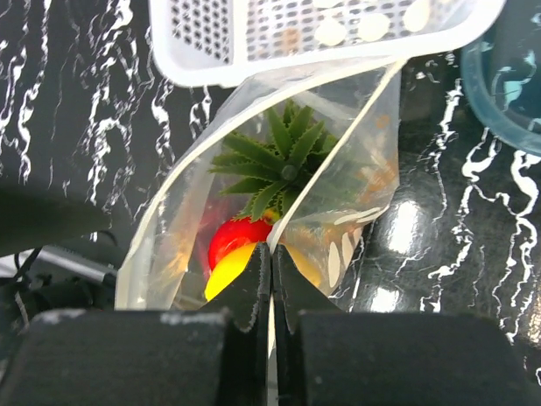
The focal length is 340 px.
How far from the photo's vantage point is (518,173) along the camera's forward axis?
0.996 feet

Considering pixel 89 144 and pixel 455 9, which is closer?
pixel 455 9

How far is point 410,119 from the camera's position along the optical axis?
13.04 inches

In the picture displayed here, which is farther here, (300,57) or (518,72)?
(518,72)

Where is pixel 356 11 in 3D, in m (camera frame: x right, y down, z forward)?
(0.085, -0.189, 0.337)

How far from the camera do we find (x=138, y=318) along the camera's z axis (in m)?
0.03

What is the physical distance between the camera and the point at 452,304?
1.054 feet

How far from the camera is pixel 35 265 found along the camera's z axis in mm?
468

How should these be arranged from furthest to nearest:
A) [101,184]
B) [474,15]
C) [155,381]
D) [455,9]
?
[101,184]
[455,9]
[474,15]
[155,381]

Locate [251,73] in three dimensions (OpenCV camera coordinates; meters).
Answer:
(-0.015, -0.101, 0.271)

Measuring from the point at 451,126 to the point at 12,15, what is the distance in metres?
0.59

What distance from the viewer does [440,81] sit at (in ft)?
1.06

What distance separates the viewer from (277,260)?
0.394 feet

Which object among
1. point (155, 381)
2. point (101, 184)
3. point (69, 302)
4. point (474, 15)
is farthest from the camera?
point (101, 184)

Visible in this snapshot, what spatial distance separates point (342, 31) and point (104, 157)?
32.2cm

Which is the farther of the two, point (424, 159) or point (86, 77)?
point (86, 77)

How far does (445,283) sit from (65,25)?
1.826 ft

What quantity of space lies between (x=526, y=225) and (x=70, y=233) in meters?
0.36

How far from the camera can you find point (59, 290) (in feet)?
1.33

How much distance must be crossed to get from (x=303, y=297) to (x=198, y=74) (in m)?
0.24

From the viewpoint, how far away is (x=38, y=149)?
0.47 meters

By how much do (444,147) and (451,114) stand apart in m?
0.03

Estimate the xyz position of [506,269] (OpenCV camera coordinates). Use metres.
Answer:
(0.217, 0.061, 0.307)
